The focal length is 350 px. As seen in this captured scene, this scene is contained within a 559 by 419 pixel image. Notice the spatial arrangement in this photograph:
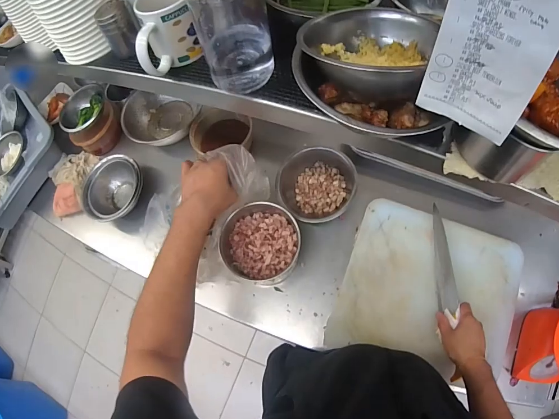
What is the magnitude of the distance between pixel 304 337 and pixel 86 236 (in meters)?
0.640

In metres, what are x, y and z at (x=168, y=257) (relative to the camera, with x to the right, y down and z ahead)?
(-0.160, 0.068, 0.474)

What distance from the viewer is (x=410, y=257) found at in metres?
0.679

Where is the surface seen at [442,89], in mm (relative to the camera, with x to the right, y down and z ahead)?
(121, -91, 228)

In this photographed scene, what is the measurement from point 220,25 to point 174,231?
300 millimetres

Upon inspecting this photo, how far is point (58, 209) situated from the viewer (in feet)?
2.711

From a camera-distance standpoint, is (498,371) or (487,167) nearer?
(487,167)

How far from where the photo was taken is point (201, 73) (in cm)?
40.8

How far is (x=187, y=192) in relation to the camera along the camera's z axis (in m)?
0.555

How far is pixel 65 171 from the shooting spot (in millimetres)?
842

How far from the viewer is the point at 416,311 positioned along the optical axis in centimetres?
63.5

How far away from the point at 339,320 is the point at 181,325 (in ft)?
1.103

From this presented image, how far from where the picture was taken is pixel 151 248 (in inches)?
26.27

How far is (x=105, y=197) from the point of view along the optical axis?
80.0 cm

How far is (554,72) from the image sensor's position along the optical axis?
231mm

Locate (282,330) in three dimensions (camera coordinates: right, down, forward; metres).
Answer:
(0.003, 0.249, 0.685)

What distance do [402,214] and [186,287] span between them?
1.551 ft

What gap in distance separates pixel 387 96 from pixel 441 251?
0.465m

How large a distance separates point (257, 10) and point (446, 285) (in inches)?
23.82
